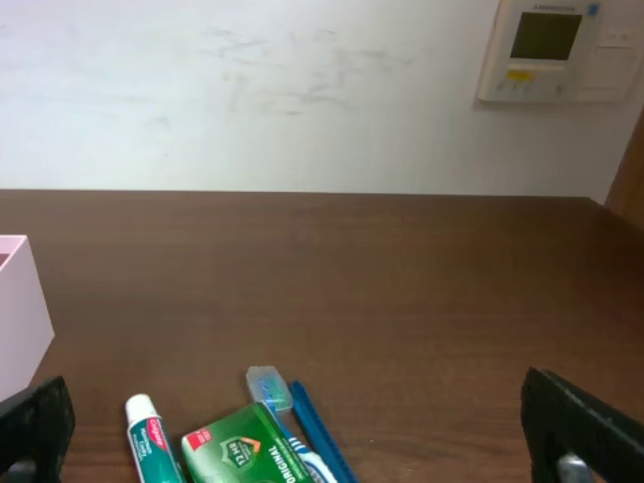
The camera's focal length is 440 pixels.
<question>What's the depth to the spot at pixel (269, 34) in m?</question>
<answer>0.524</answer>
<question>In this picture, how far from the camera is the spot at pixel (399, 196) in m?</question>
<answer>0.662</answer>
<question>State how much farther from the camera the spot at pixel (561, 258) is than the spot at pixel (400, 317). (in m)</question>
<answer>0.135</answer>
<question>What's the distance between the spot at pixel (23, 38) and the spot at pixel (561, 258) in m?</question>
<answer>0.687</answer>
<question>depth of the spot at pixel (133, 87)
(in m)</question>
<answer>0.525</answer>
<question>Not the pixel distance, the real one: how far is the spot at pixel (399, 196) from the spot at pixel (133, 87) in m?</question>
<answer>0.396</answer>
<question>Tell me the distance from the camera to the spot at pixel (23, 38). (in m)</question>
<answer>0.475</answer>
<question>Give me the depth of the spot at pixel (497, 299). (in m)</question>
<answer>0.450</answer>
